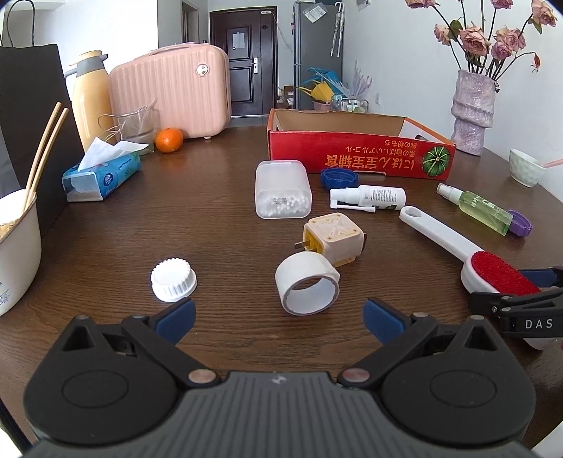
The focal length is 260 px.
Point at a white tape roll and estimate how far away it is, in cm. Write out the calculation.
Position in the image: (302, 266)
Opposite edges: (278, 290), (339, 274)
Span in pixels = sqrt((339 - 278)^2 + (290 - 274)^2) = 63 px
Physical span: about 4.5 cm
Depth = focal length * physical span / span in pixels = 260 * 4.5 / 63 = 18.6 cm
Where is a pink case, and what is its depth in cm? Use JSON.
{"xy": [186, 76], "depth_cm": 49.9}
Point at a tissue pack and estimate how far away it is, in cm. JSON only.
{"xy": [94, 183], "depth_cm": 34.4}
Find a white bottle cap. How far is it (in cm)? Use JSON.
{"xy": [172, 279], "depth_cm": 20.6}
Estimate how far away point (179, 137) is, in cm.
53.2
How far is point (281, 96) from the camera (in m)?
4.146
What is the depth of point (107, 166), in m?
0.369
